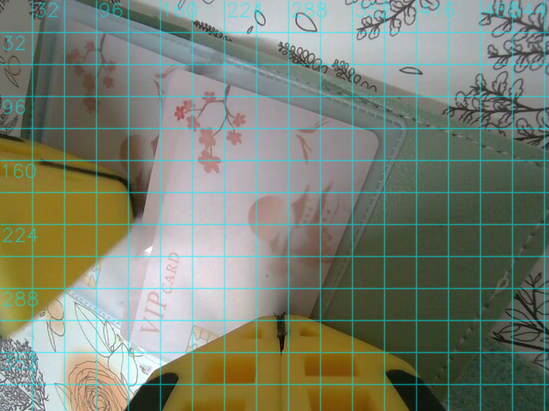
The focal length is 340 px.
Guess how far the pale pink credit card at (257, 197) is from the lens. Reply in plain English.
91mm.
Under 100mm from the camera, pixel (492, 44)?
Yep
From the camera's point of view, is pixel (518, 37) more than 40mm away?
Yep
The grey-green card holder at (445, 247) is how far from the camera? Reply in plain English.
The grey-green card holder at (445, 247) sits about 80mm away.
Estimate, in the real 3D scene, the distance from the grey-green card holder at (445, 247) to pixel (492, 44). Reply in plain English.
Roughly 46mm.
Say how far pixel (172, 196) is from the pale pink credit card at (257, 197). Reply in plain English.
About 27mm apart.
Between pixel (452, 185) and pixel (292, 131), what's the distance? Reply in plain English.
Looks like 41mm.
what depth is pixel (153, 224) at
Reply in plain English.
104mm, roughly.
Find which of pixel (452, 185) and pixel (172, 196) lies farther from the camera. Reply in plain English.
Pixel (172, 196) lies farther out.
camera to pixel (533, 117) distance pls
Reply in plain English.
Its depth is about 70mm.
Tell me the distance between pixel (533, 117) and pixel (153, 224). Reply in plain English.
I'd say 102mm.
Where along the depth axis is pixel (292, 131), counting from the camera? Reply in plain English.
Estimated at 86mm.
